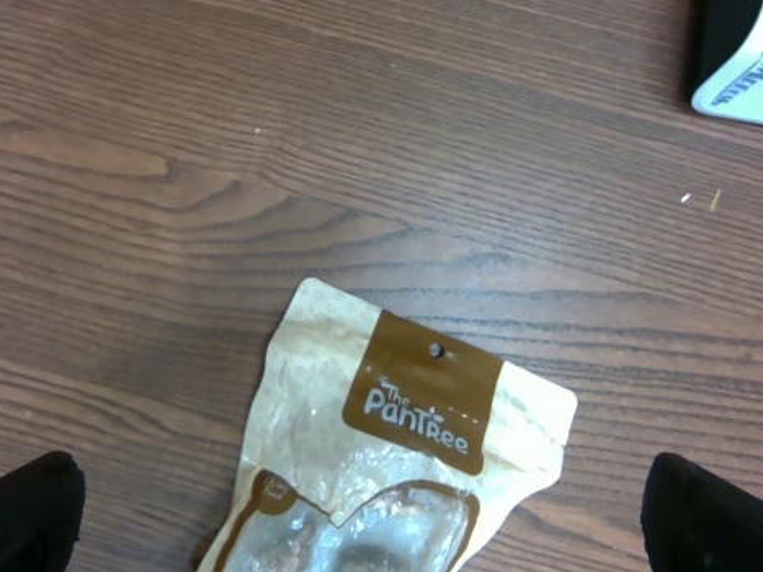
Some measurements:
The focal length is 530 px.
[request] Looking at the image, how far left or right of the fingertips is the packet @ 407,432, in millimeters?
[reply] 26 mm right
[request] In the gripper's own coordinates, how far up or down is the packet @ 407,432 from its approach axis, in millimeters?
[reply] 109 mm down
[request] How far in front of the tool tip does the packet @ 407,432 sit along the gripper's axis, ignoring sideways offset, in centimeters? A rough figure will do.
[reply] 14 cm
